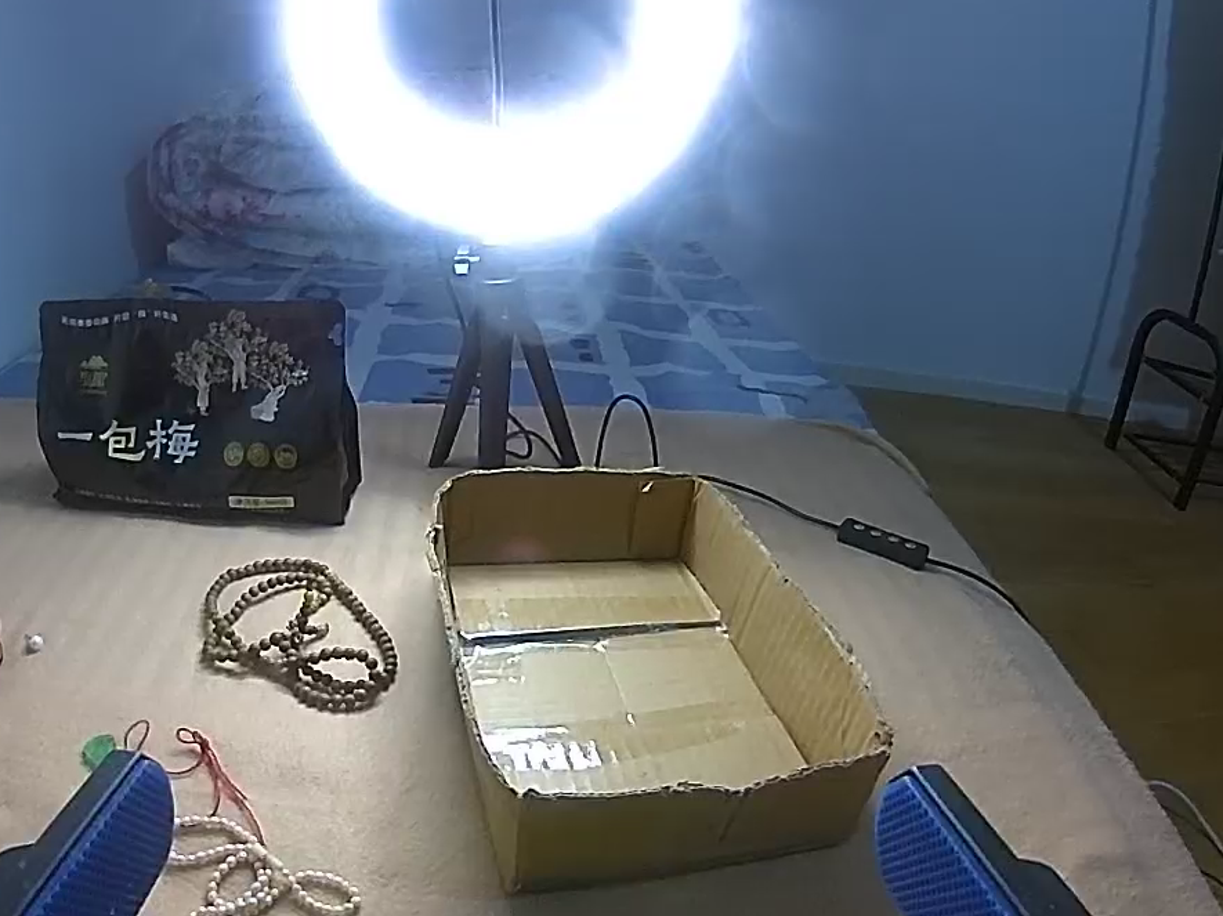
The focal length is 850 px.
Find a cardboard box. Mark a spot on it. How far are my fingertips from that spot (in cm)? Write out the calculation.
Where the fingertips would meet: pixel (524, 746), depth ≈ 12.9 cm
Cardboard box: pixel (659, 706), depth ≈ 42.7 cm
Forward = object depth - fingertip depth = 42.7 - 12.9 = 29.8 cm
Right of the fingertips ≈ 7.2 cm
Down from the fingertips ≈ 6.4 cm
Straight-line distance = √(forward² + right² + down²) = √(29.8² + 7.2² + 6.4²) = 31.3 cm
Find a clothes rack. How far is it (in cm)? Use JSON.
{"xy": [1167, 463], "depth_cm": 160.6}
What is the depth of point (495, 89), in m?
0.48
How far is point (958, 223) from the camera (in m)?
1.76
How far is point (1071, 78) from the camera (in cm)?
154.7
